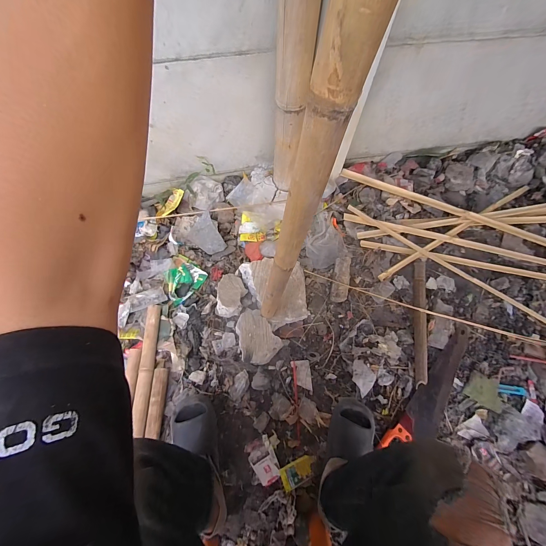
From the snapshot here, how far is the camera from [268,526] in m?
0.664

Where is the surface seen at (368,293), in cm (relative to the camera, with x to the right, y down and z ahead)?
(32.2, 6.9, 88.7)

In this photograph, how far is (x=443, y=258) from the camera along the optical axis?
3.144 ft

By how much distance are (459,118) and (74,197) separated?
1269mm

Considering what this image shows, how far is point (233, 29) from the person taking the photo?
61.8 centimetres

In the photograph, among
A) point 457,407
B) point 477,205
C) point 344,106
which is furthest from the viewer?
point 477,205

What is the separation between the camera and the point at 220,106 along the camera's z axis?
0.806 m

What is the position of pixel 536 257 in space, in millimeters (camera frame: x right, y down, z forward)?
(986, -59, 979)

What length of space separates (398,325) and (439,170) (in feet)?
2.208

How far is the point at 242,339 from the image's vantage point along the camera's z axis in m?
0.790

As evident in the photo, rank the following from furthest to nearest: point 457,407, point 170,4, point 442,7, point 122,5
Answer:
point 457,407, point 442,7, point 170,4, point 122,5

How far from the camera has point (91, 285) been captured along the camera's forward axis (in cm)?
15.3

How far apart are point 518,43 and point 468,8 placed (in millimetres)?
226

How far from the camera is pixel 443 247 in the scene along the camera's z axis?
970mm

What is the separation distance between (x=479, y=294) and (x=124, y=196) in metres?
1.119

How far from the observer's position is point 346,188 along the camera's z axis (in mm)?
1058

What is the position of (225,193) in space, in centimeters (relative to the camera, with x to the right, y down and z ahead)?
(-19.2, -32.0, 105.7)

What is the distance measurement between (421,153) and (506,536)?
1172mm

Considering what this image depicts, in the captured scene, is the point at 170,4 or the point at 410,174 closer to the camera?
the point at 170,4

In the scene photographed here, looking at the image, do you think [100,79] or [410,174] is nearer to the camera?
[100,79]

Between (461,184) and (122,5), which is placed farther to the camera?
(461,184)

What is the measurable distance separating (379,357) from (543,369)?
521mm

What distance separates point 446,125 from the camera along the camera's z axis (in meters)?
0.987
